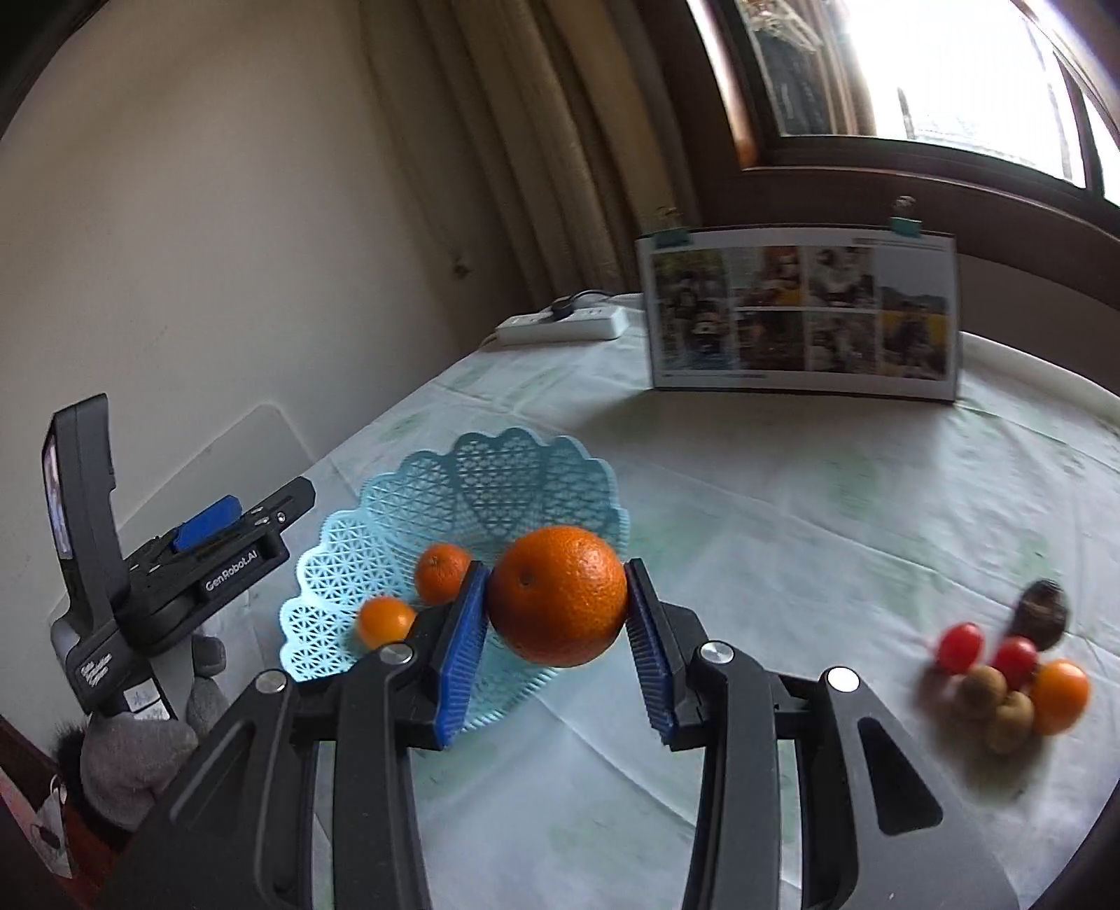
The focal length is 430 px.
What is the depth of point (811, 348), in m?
0.306
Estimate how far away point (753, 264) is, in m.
0.304
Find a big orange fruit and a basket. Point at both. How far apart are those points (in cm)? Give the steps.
Big orange fruit: at (558, 586), depth ≈ 9.9 cm
Basket: at (484, 494), depth ≈ 30.6 cm
Offset across the image ≈ 5.3 cm
Depth offset = 30.6 − 9.9 = 20.7 cm
Straight-line distance = √(offset across the image² + depth offset²) = √(5.3² + 20.7²) = 21.4 cm
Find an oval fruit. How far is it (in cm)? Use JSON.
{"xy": [383, 620], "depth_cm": 22.0}
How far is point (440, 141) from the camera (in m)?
0.699
